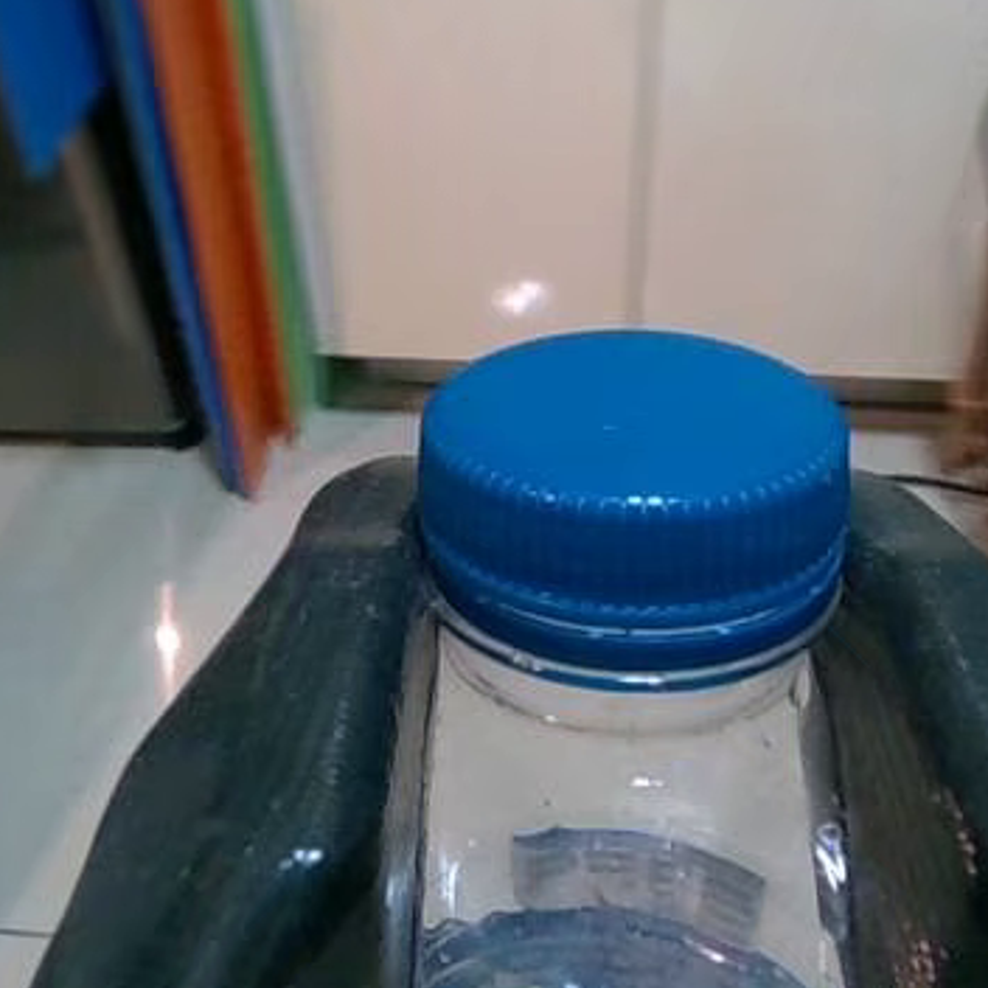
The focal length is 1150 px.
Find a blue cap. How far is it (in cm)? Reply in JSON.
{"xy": [635, 492], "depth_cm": 6.6}
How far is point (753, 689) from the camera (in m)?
0.07
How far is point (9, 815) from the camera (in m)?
0.85
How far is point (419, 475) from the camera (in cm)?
7.5
